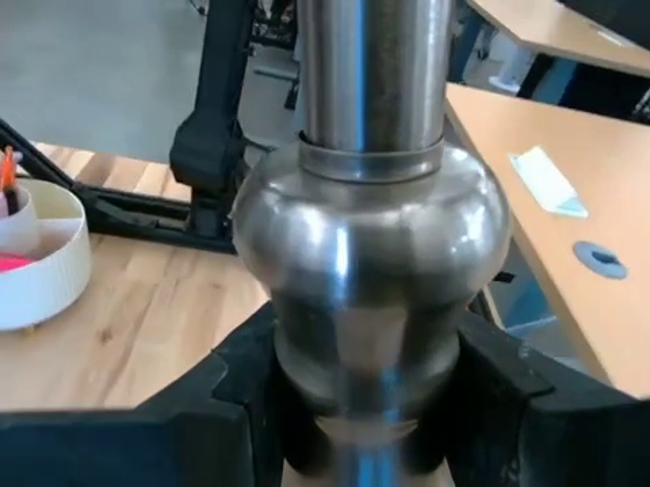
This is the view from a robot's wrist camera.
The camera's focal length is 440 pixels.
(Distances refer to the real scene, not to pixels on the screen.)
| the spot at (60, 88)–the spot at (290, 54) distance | 1.6 m |
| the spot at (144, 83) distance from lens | 2.4 m |
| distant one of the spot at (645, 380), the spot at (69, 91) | the spot at (69, 91) |
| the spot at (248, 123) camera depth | 2.3 m |
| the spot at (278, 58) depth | 3.1 m |
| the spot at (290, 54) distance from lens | 3.2 m |
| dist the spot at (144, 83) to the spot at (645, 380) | 2.6 m |
